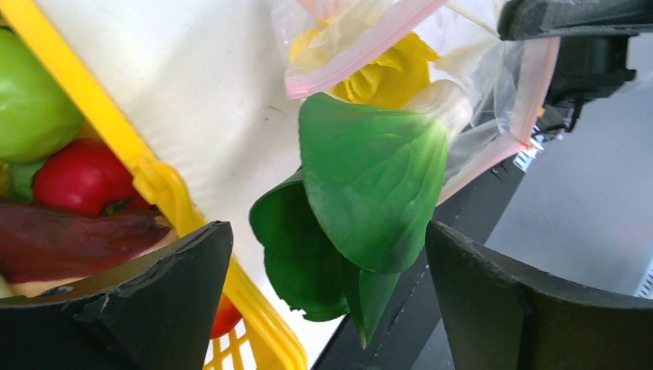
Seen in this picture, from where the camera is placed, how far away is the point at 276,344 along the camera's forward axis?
185 millimetres

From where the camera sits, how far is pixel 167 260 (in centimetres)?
9.6

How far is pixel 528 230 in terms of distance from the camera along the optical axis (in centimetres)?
52.8

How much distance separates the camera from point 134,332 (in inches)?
3.04

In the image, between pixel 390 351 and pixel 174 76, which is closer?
pixel 174 76

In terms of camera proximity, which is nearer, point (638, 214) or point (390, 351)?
point (390, 351)

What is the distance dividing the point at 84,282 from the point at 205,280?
0.143 ft

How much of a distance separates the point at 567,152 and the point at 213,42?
0.553 metres

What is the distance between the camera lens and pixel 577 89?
1.289 feet

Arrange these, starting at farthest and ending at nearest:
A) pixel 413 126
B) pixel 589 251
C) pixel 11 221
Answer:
pixel 589 251
pixel 11 221
pixel 413 126

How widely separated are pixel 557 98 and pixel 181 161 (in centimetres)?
47.3

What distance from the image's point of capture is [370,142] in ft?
0.432

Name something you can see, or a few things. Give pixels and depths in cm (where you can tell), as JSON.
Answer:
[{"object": "zipper", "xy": [362, 56]}, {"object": "green fruit", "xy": [31, 101], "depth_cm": 19.4}, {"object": "leaves", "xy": [362, 186], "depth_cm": 12.3}, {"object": "cabbage", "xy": [389, 77]}]

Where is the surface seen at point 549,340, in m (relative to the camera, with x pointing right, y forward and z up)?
(0.043, 0.065, -0.030)

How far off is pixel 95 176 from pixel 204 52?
21.8 centimetres

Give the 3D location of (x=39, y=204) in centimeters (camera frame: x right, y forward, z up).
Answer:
(-18.7, 21.1, -1.1)

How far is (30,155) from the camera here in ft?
0.699

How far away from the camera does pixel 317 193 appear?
111mm
